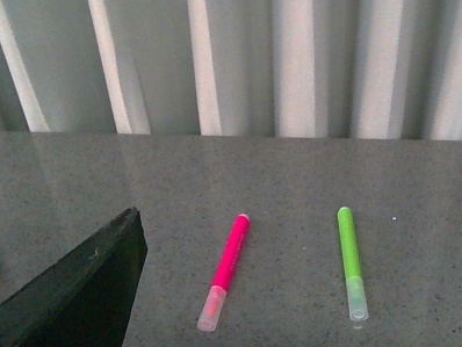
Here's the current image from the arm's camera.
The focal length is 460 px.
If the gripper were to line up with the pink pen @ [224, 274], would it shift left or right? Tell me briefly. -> Left, as far as I can tell.
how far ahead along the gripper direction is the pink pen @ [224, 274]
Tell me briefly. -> 22.0 centimeters in the pointing direction.
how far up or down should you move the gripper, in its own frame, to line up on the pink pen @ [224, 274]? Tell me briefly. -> Move 26.5 centimeters down.
